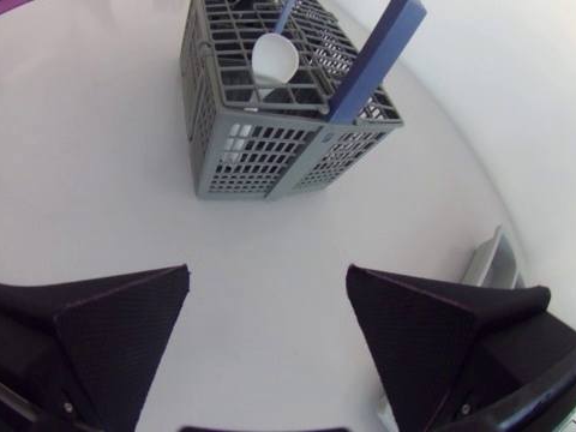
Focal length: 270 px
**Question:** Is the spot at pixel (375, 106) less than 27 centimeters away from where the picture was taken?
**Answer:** yes

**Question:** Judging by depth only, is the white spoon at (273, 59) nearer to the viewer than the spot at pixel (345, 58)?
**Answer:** yes

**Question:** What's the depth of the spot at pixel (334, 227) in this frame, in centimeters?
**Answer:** Somewhere near 28.0 centimeters.

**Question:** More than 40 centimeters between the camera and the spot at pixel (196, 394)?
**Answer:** no

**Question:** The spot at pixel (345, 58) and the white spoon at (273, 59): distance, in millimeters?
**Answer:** Roughly 88 millimeters.

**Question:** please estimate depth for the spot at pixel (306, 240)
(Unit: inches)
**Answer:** 10.3 inches, roughly.

